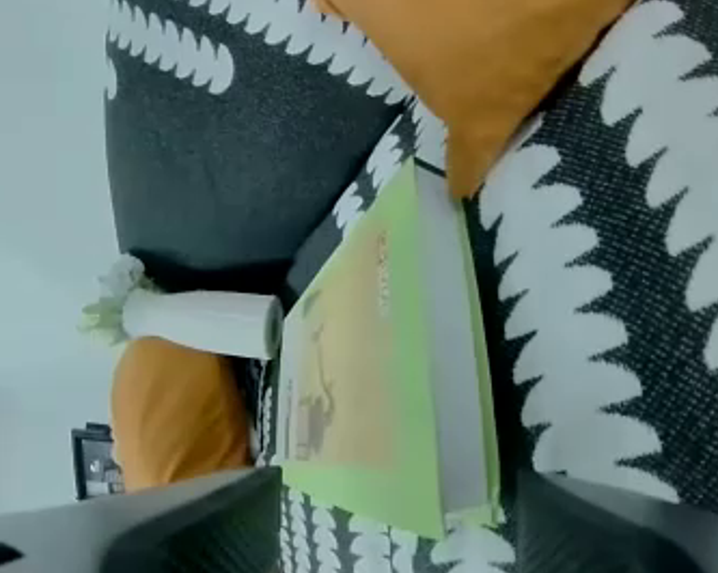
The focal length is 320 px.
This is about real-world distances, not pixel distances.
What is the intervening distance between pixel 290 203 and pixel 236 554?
35.1 cm

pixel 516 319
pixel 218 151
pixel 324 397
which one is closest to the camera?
pixel 516 319

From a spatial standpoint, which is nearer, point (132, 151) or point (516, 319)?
point (516, 319)

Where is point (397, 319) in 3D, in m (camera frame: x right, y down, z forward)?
(0.014, 0.012, 0.116)

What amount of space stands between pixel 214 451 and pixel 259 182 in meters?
0.369

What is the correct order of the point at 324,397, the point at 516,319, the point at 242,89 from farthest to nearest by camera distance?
the point at 242,89
the point at 324,397
the point at 516,319

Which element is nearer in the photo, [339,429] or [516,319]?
[516,319]

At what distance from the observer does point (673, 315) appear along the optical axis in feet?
0.215

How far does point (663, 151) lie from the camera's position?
0.072 metres

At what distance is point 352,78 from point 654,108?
23.0cm

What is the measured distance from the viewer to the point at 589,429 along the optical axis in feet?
0.270

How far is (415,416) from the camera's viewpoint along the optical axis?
10.0 centimetres

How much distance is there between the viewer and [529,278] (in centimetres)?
11.5

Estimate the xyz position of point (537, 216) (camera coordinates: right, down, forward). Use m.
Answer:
(0.068, -0.028, 0.114)

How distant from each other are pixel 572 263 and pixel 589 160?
0.038m

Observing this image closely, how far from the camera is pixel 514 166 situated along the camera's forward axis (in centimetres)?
12.5

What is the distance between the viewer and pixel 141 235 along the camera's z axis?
45.3 cm

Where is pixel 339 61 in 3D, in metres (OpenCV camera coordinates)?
(-0.019, -0.180, 0.237)

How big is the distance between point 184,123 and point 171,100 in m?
0.027

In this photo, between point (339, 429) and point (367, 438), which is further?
point (339, 429)

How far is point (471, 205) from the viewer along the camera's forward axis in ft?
0.481

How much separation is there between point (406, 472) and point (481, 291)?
8.1 cm

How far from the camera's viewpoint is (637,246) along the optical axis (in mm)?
78
